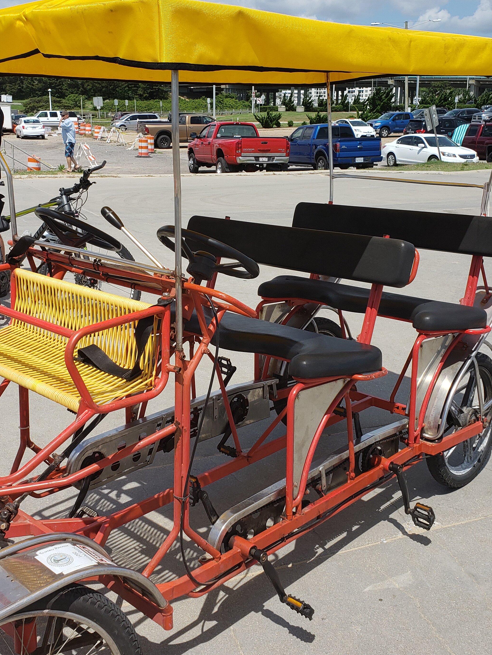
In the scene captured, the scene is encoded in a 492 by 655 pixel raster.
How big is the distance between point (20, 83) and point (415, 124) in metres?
36.6

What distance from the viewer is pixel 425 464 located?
14.1 feet

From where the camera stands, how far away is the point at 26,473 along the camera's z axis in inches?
96.3

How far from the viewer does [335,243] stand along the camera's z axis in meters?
3.90

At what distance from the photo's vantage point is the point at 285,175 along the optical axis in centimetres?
2122

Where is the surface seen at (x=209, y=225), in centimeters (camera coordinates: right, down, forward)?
(-23, -65, 456)

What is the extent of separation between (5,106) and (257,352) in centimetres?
733

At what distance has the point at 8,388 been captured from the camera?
5089 mm

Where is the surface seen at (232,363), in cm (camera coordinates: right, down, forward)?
(-11, 28, 579)

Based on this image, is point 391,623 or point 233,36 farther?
point 391,623

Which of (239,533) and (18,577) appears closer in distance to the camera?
(18,577)

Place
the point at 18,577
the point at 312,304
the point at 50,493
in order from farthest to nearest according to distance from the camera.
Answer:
the point at 312,304, the point at 50,493, the point at 18,577

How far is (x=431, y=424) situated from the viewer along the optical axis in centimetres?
359

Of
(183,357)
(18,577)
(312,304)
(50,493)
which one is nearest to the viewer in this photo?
(18,577)

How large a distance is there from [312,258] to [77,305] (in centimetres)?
150

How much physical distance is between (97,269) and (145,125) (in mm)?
35080

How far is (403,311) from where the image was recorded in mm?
4306

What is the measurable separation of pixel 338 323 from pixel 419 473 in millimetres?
1446

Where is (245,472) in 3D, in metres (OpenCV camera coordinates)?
(-0.01, 0.79, 4.07)

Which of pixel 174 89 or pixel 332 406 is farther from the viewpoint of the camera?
pixel 332 406

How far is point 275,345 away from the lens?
10.8 feet

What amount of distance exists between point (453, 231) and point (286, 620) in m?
2.54

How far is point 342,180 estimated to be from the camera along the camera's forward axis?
1936 centimetres
